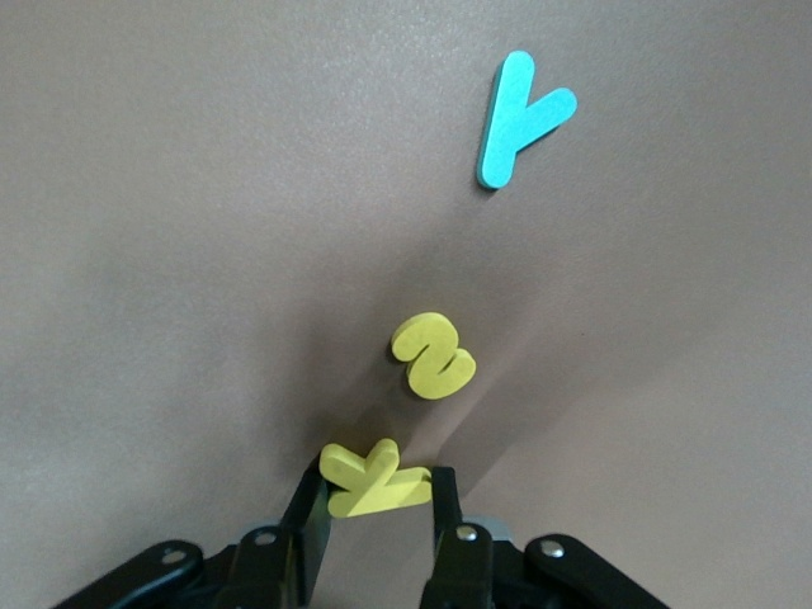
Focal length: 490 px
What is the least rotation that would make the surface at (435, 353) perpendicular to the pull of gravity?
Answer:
2°
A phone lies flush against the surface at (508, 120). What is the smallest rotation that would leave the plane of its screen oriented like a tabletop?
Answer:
2°
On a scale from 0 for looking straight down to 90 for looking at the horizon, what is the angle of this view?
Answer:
14°
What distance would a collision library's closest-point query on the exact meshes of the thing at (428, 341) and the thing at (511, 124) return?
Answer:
3.8cm
